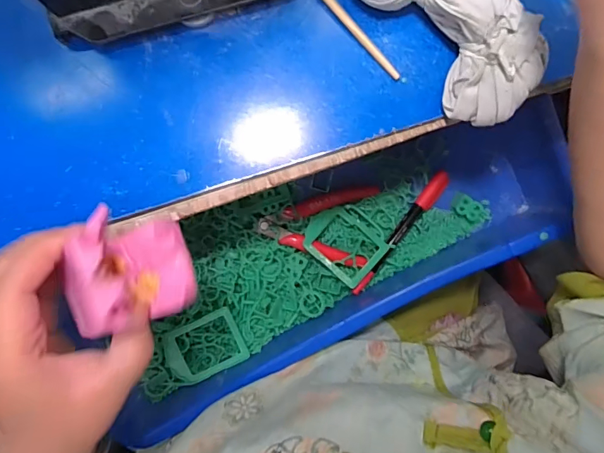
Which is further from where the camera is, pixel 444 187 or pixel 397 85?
pixel 444 187

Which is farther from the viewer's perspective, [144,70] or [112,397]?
[144,70]

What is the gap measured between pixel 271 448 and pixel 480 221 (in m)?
0.28

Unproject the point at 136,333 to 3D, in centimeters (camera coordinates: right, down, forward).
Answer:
(-8.1, 5.3, 22.0)

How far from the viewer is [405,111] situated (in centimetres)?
27.0

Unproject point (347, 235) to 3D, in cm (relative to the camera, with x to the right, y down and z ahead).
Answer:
(4.4, 0.9, 41.8)

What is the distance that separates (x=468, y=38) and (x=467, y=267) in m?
0.18

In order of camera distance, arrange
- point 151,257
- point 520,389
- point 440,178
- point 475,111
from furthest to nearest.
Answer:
point 440,178, point 520,389, point 475,111, point 151,257

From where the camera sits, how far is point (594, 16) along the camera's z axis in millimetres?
173

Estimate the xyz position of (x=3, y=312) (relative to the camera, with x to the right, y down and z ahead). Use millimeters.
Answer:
(-133, 38, 202)

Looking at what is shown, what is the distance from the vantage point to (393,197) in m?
0.41

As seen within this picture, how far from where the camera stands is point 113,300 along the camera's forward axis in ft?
0.63

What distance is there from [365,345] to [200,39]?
27.0 cm

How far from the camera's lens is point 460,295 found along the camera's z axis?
0.45 metres

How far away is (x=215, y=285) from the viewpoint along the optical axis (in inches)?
15.68

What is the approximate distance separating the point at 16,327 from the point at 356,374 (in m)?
0.24

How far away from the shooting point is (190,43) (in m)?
0.27

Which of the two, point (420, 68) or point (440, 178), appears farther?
point (440, 178)

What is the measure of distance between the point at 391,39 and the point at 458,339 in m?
0.30

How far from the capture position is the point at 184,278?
221 mm

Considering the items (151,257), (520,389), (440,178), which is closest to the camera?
(151,257)

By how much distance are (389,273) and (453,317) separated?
9.4 centimetres

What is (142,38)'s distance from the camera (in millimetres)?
266
